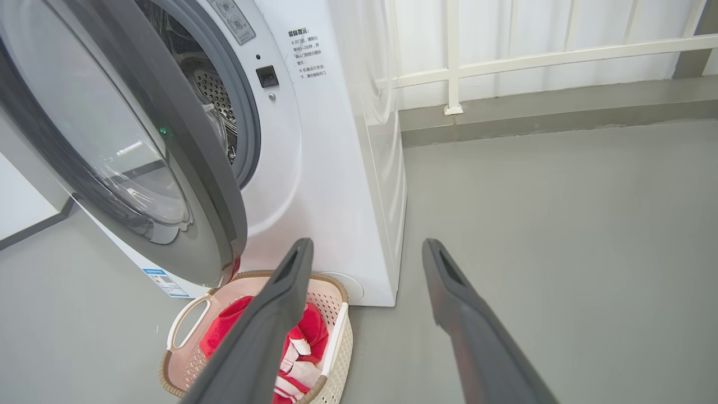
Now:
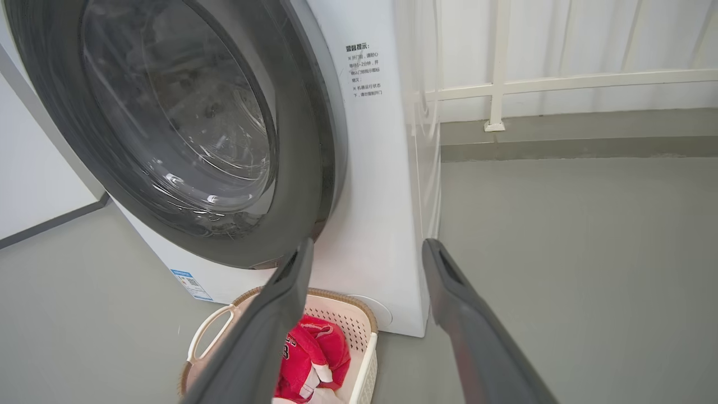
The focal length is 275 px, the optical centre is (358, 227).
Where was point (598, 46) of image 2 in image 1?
[543, 27]
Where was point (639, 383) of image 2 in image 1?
[587, 326]
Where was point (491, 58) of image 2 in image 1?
[445, 43]
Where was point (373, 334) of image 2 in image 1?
[344, 304]
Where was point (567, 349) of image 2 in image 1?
[523, 304]
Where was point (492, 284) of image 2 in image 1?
[456, 254]
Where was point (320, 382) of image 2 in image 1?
[299, 356]
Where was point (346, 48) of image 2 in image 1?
[289, 33]
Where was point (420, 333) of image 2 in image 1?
[391, 303]
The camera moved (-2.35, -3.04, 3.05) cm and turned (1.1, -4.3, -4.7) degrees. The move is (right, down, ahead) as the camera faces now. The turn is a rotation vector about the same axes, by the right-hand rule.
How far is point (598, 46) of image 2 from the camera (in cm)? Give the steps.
Match in image 1: (543, 27)
Lens distortion: too large to triangulate
Depth ≈ 94.1 cm
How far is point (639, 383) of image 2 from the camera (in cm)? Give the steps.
Match in image 1: (587, 326)
Lens distortion: too large to triangulate
Depth ≈ 43.3 cm
